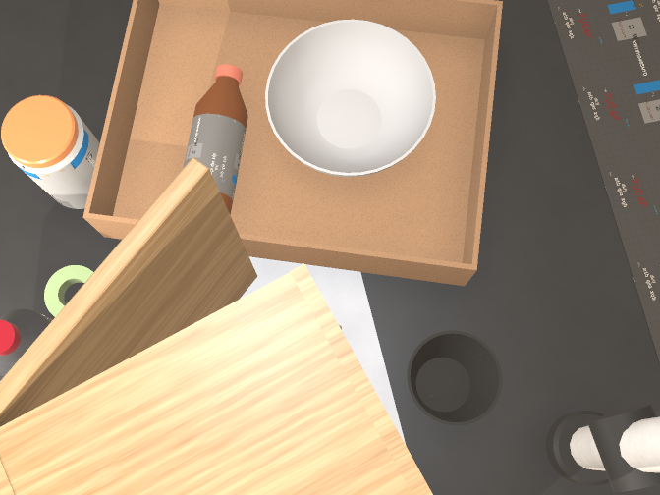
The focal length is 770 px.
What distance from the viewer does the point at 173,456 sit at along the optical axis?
1.516ft

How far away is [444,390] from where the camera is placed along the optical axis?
79.7 cm

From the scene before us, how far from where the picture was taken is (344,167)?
2.756 ft

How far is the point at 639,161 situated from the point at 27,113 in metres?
1.537

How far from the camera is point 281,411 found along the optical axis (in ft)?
1.538

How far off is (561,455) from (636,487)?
0.430 ft

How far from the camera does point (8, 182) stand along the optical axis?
2.833 feet

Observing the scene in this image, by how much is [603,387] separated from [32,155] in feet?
2.022

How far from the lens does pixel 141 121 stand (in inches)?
34.57

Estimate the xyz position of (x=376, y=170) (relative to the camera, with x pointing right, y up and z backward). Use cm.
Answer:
(4.8, 7.9, -79.2)

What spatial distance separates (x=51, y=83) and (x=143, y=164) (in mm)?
157

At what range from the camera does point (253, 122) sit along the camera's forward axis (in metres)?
0.876

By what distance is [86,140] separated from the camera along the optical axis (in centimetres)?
75.8

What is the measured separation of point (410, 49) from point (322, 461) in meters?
0.514

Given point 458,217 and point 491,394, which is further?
point 458,217

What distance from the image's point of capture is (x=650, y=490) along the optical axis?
77.5 cm

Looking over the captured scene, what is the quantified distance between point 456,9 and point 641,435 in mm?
487

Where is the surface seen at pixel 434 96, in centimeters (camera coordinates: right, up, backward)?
(11.0, 15.9, -81.3)

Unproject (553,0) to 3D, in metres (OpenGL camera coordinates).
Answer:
(0.570, 0.631, -1.980)
